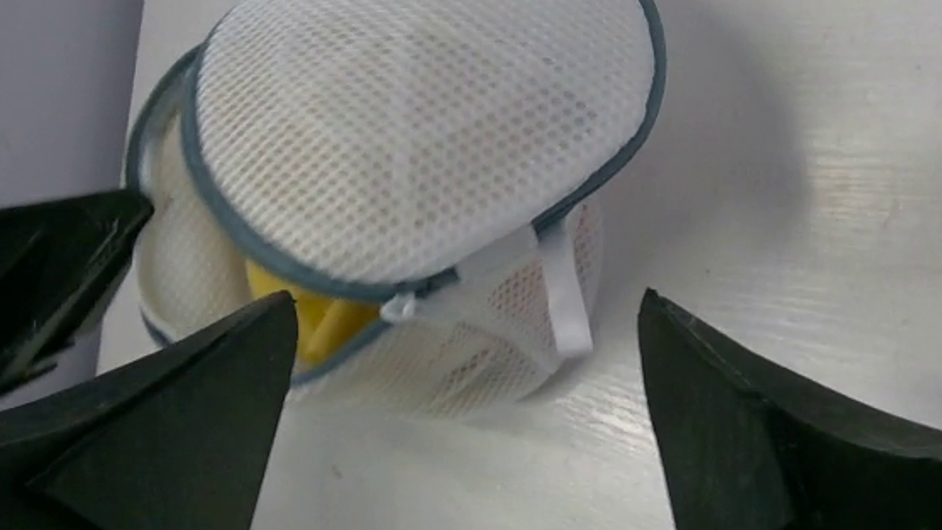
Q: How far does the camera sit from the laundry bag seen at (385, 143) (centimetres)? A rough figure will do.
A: About 19 centimeters
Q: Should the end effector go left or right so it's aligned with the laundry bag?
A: Left
